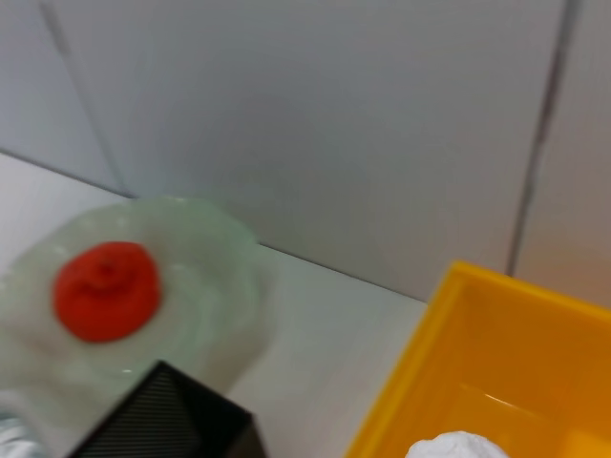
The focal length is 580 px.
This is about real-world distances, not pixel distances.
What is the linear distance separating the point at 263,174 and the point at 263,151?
0.025m

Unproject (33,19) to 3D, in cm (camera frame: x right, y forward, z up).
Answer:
(-23.5, 49.2, 17.8)

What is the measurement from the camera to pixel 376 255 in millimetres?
465

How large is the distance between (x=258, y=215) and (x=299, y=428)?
0.620 ft

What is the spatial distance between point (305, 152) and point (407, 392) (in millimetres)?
197

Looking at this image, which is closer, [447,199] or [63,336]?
[447,199]

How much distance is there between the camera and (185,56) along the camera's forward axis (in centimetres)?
42.4

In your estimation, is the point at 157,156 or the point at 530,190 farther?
the point at 157,156

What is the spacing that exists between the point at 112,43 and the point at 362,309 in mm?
291

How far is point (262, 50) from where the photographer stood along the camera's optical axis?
0.381 metres

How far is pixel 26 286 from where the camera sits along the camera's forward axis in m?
0.477

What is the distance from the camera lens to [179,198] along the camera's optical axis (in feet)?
1.678

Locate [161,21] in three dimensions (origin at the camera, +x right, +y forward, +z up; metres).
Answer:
(-0.106, 0.412, 0.148)

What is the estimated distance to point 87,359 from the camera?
46.8 centimetres

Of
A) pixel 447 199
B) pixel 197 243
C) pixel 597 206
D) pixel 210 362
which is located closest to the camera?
pixel 597 206

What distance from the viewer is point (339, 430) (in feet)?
1.330

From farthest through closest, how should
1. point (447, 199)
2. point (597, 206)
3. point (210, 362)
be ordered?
point (210, 362), point (447, 199), point (597, 206)

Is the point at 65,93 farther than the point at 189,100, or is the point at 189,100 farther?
the point at 65,93

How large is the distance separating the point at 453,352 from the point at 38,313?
0.330m

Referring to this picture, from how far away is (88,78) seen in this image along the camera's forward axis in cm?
50.7

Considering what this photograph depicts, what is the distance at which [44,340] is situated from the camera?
1.530ft

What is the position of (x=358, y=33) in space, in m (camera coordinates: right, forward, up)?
(0.027, 0.336, 0.114)

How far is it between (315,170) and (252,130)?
57 millimetres
